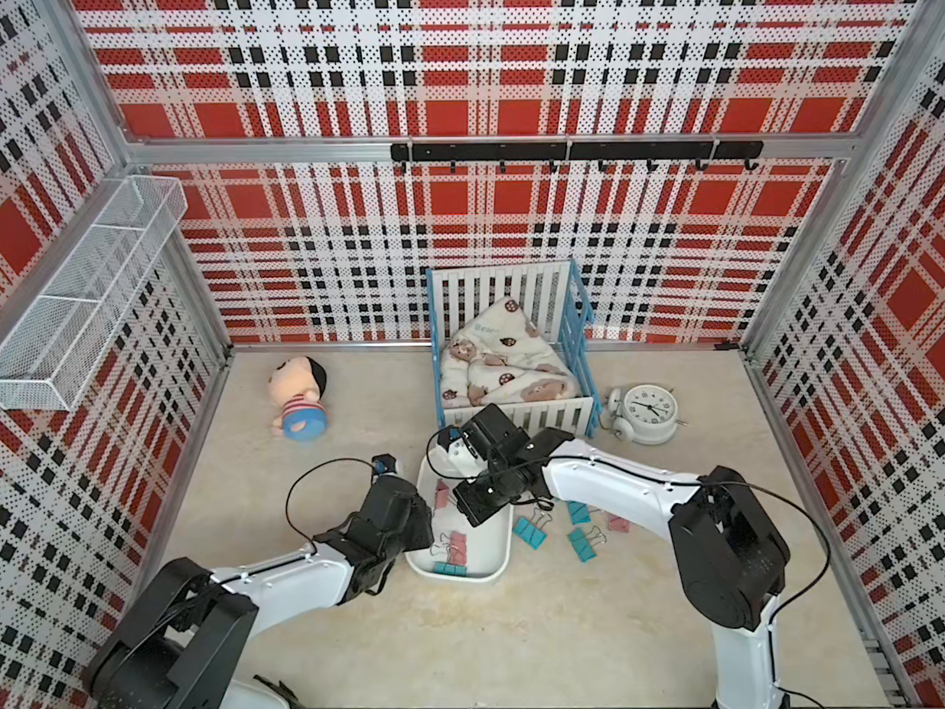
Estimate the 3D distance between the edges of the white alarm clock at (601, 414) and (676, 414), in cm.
13.8
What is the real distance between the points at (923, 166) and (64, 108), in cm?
124.5
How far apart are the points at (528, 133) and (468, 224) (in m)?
0.20
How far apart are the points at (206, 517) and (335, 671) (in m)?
0.36
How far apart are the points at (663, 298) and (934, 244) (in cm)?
47.8
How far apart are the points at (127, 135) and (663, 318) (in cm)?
106.4
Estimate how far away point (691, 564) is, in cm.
51.7
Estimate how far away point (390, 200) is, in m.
1.02
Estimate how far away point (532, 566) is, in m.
0.92
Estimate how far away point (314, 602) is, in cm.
59.9
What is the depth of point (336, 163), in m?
0.96
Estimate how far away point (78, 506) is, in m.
0.82
